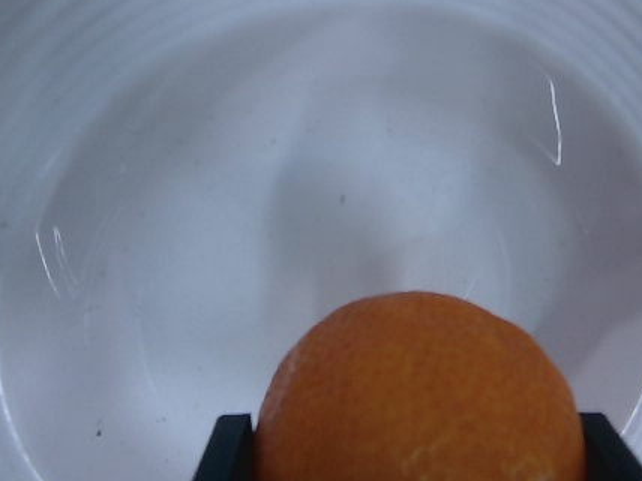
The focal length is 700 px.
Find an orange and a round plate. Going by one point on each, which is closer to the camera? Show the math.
Orange: pixel (419, 430), depth ≈ 11.9 cm
Round plate: pixel (296, 81), depth ≈ 15.3 cm
Depths: 11.9 < 15.3
Closer to the camera: orange
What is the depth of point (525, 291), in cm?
19.2
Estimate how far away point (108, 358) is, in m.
0.17
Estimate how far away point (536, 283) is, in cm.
19.1
